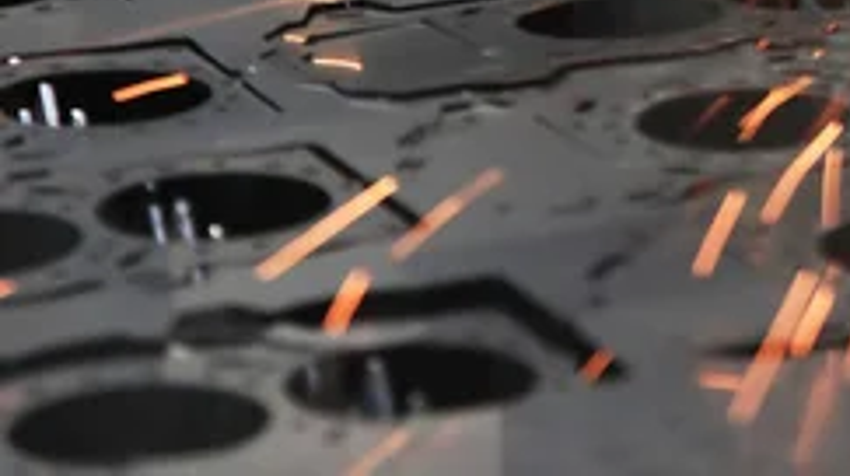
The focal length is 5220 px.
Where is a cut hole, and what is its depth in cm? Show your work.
Position in the image: (411, 379)
Endpoints: (285, 386), (533, 376)
Apparent size = √((533 − 285)² + (386 − 376)²) = 248 px
Actual size ≈ 5.7 cm
Distance from the camera = focal length × actual size / apparent size = 5220 × 5.7 / 248 = 120.0 cm
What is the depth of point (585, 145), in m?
1.317
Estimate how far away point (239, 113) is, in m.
1.343
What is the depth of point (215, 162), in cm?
130.8
